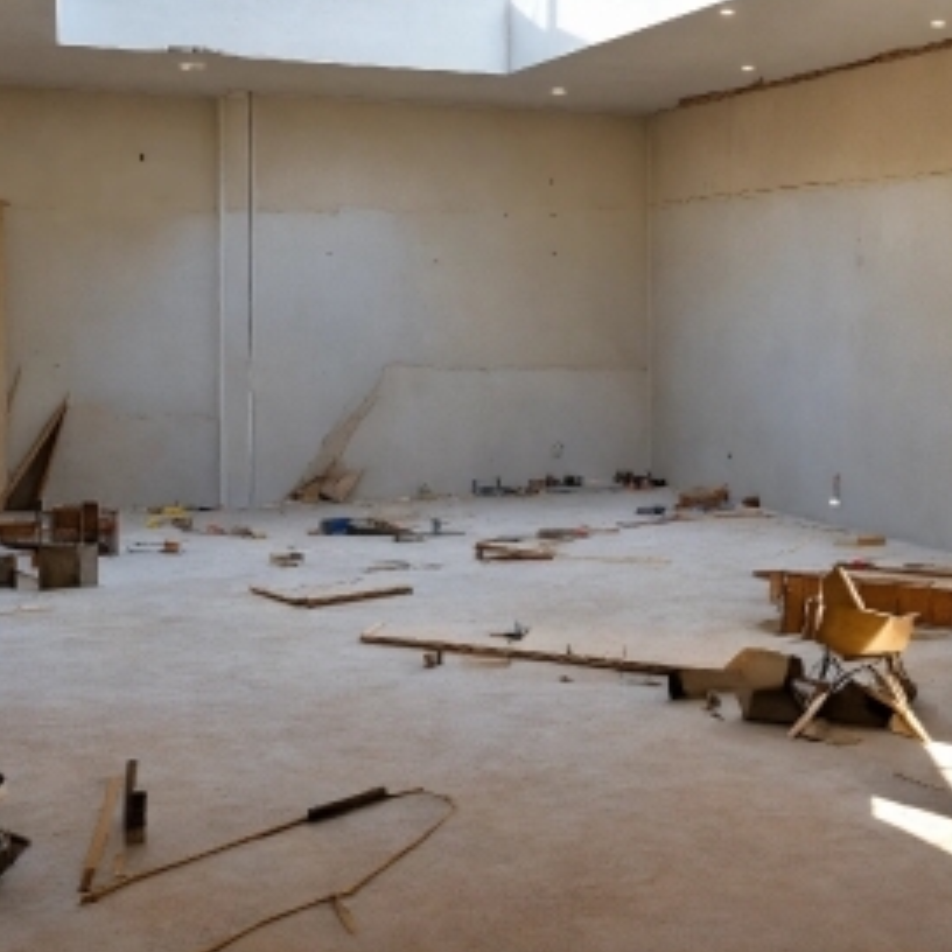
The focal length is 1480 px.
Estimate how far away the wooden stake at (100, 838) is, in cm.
485.9
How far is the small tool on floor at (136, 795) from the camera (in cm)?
497.7
